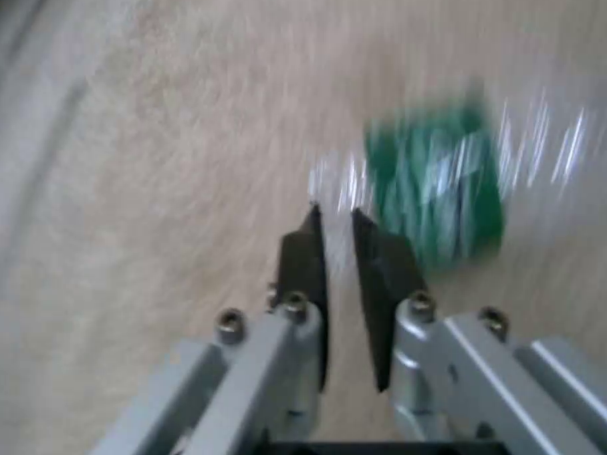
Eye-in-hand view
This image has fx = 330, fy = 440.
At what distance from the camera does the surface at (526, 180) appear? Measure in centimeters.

approximately 17.8 cm

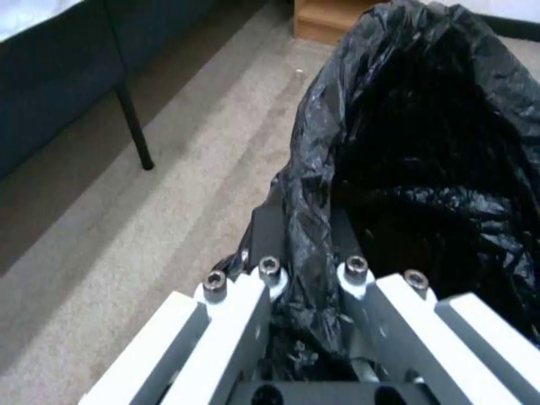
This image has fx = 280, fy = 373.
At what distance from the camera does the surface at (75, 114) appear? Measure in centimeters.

approximately 47.2 cm

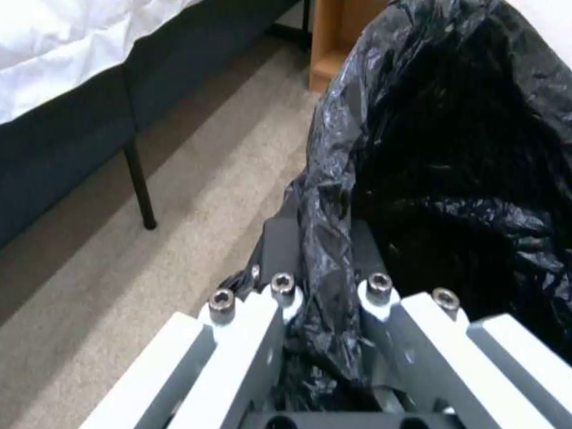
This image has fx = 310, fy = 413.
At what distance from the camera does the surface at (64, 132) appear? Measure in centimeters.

approximately 43.5 cm

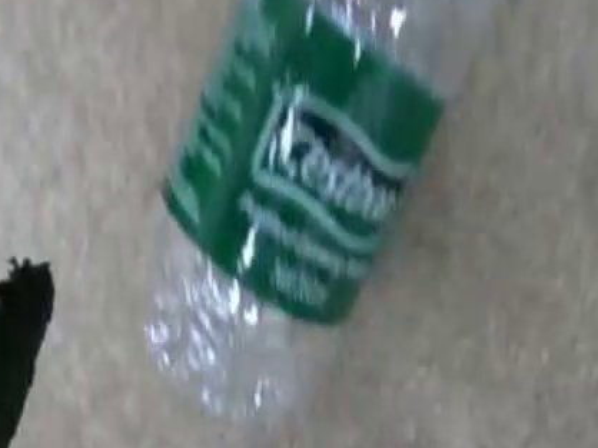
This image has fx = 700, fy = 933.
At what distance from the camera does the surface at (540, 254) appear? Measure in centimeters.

approximately 21.7 cm

